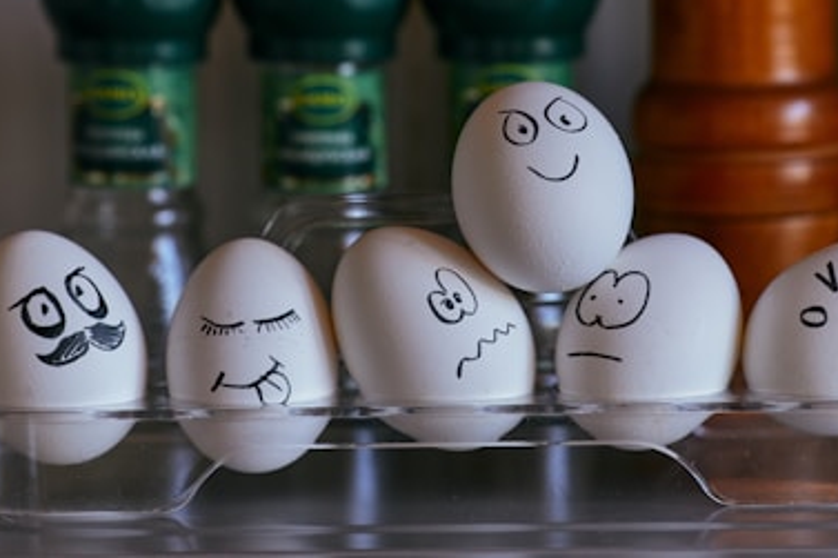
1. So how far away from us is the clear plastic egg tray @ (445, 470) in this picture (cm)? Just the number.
85
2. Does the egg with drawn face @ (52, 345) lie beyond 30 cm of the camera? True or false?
true
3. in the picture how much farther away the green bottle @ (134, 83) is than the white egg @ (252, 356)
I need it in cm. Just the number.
14
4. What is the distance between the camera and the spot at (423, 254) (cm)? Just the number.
81
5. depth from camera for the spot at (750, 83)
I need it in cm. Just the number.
94
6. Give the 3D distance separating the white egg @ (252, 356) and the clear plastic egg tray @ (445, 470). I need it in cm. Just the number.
7
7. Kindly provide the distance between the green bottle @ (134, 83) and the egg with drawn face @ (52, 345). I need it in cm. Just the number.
16
